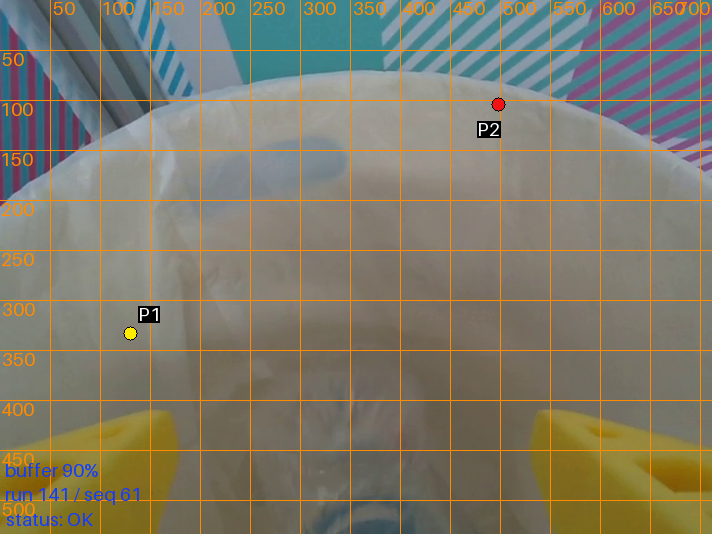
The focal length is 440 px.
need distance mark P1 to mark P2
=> 0.210m
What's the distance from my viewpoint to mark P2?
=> 0.179m
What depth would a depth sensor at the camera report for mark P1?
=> 0.229m
